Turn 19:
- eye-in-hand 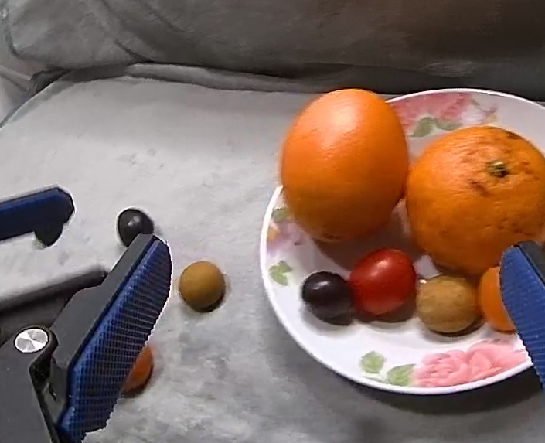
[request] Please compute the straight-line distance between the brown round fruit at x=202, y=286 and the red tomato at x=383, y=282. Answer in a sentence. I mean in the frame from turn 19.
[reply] From the brown round fruit at x=202, y=286 to the red tomato at x=383, y=282 it is 10.2cm.
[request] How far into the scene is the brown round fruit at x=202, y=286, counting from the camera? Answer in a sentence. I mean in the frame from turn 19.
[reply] The z-distance from the camera to the brown round fruit at x=202, y=286 is 26.3cm.
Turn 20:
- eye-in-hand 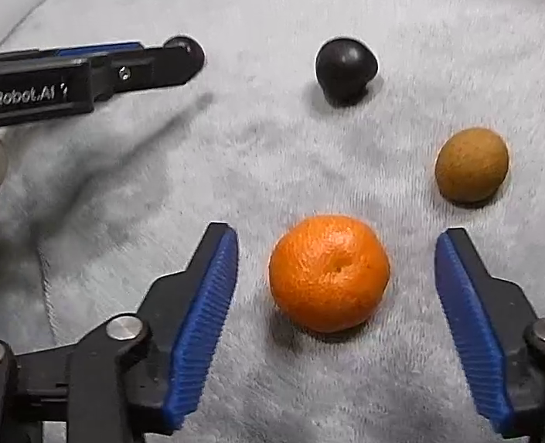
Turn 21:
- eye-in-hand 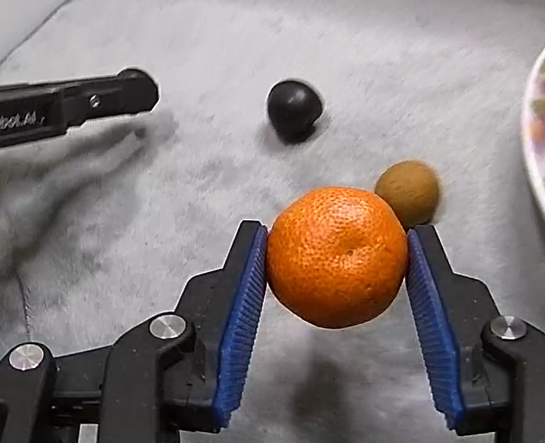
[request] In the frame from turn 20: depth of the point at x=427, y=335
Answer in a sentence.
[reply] The distance between the lens and the point at x=427, y=335 is 14.5cm.
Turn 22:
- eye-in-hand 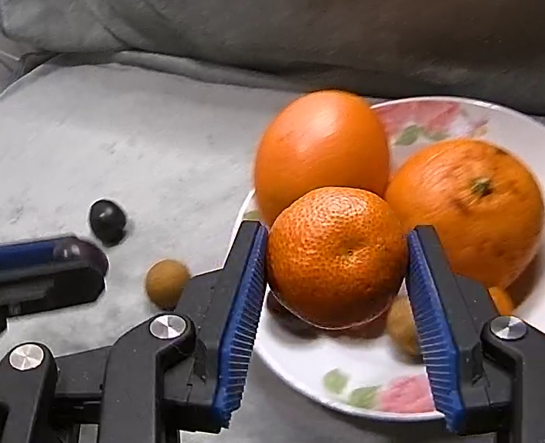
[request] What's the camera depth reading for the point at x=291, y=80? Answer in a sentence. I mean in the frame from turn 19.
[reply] From where the picture was taken, the point at x=291, y=80 is about 37.7cm away.
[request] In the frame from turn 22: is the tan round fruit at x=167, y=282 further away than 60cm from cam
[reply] no
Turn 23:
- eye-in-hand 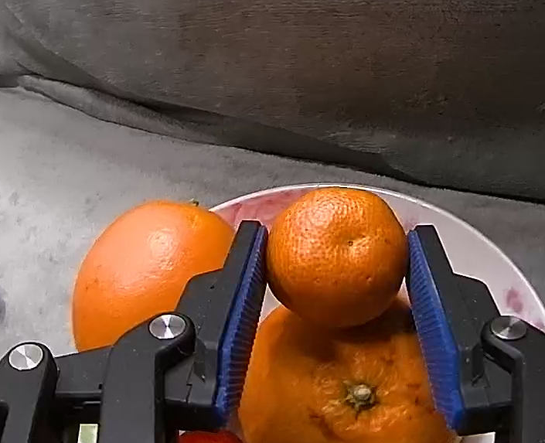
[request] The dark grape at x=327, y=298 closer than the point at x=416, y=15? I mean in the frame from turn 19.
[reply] yes
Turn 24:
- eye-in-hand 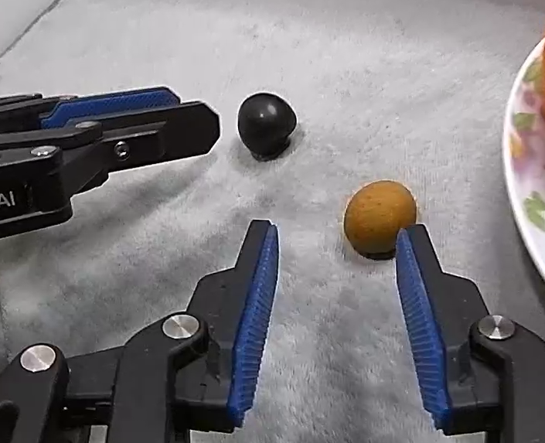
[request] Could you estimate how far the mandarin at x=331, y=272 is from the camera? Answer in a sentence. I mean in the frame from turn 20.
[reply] The mandarin at x=331, y=272 lies at roughly 13.9cm from the camera.
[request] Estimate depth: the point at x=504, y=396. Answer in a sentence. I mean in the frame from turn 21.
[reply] The z-distance from the camera to the point at x=504, y=396 is 6.9cm.
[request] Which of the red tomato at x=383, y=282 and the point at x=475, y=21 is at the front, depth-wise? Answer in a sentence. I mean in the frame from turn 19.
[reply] In the depth comparison of the red tomato at x=383, y=282 and the point at x=475, y=21, the closer one is the red tomato at x=383, y=282.
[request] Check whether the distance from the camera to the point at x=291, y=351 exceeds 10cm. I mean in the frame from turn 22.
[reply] yes
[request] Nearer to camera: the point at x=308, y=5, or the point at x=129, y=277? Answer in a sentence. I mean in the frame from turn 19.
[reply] Between the point at x=308, y=5 and the point at x=129, y=277, the lens is nearest to the point at x=129, y=277.
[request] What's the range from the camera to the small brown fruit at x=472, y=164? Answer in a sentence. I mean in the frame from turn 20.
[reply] Seen from the camera, the small brown fruit at x=472, y=164 lies at a depth of 15.0cm.
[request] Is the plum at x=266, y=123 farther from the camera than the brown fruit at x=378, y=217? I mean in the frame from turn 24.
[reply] yes
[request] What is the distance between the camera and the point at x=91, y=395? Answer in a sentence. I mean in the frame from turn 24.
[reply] The camera is separated from the point at x=91, y=395 by 7.7cm.
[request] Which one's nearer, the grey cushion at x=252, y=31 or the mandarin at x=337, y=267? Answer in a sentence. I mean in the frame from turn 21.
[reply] Of the mandarin at x=337, y=267 and the grey cushion at x=252, y=31, the one nearer the lens is the mandarin.
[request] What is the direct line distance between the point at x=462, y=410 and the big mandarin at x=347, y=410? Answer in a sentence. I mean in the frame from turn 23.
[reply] The direct distance between the point at x=462, y=410 and the big mandarin at x=347, y=410 works out to 5.3cm.
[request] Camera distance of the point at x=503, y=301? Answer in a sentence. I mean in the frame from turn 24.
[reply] The range from the camera to the point at x=503, y=301 is 14.9cm.
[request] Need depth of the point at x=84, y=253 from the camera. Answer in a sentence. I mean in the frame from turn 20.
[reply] Along the camera's viewing axis, the point at x=84, y=253 is 20.6cm out.
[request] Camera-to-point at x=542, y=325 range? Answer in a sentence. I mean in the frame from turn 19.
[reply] The point at x=542, y=325 lies at roughly 8.9cm from the camera.
